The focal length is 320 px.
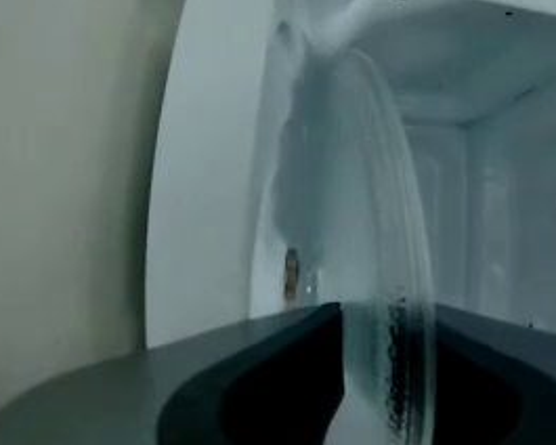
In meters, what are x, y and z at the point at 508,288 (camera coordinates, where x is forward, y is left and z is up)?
(0.242, -0.204, -0.071)

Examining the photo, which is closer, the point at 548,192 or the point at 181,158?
the point at 181,158

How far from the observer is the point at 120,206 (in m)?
0.11

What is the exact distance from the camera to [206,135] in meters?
0.09

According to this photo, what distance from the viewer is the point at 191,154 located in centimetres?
8.6

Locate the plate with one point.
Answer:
(382, 255)

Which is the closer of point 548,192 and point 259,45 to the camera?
point 259,45

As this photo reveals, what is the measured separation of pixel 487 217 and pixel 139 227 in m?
0.30

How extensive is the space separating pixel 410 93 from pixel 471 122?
78 millimetres

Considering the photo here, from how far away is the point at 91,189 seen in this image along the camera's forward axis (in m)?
0.09

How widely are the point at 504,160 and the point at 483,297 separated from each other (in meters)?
0.14

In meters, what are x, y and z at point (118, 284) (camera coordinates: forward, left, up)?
(0.110, 0.054, -0.022)

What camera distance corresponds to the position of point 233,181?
85 mm

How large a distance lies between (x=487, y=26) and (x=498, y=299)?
0.808 ft

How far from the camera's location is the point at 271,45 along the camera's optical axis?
8.6 centimetres

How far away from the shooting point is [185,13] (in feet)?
0.28

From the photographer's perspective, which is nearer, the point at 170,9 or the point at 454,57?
the point at 170,9

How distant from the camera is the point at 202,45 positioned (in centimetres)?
8.4
